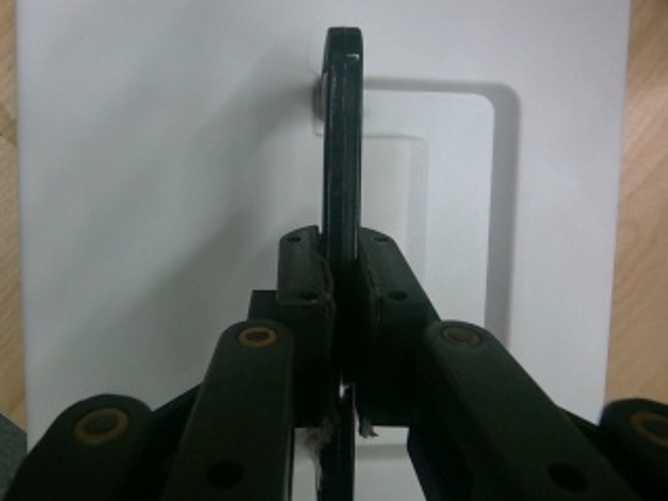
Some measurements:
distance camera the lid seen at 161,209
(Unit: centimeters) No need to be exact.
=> 15 cm
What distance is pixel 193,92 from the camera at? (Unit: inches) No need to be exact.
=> 6 in
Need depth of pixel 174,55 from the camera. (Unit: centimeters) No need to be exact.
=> 15 cm
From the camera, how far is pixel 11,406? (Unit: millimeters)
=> 149 mm
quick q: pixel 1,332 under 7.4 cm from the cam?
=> no
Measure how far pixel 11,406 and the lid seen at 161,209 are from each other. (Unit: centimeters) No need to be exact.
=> 9 cm
